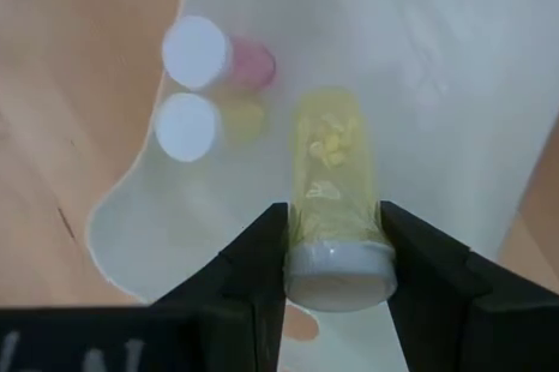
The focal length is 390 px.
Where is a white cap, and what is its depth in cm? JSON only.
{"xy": [196, 42], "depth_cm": 14.2}
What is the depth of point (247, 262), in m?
0.071
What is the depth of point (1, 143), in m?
0.252
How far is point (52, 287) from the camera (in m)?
0.261
